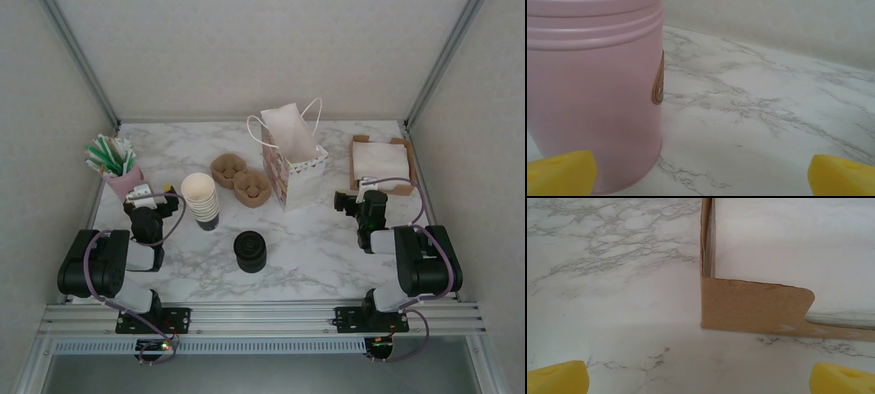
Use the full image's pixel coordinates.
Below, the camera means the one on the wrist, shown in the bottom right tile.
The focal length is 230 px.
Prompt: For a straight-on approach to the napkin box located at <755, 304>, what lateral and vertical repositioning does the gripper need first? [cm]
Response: Right 3.2 cm and up 0.7 cm.

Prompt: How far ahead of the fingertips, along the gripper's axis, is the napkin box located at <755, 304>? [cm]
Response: Around 4.7 cm.

